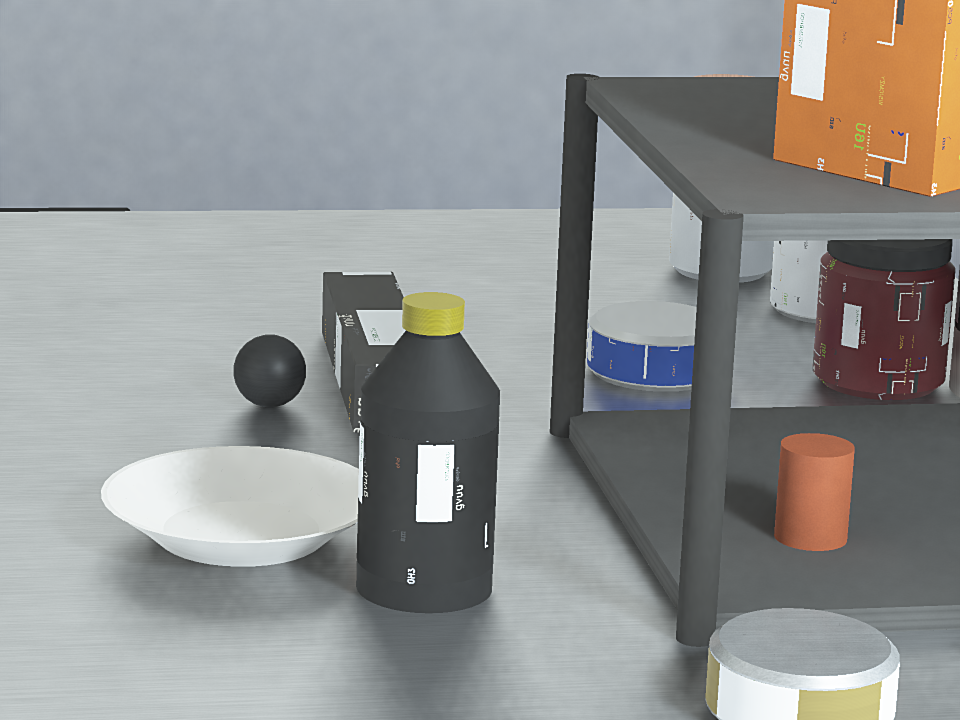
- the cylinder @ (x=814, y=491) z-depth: 1.41 m
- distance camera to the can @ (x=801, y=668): 1.22 m
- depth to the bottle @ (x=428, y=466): 1.33 m
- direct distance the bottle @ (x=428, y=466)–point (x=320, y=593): 0.09 m
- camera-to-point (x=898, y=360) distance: 1.69 m
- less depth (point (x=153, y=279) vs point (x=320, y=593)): Point (x=320, y=593)
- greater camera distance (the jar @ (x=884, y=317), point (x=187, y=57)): Point (x=187, y=57)
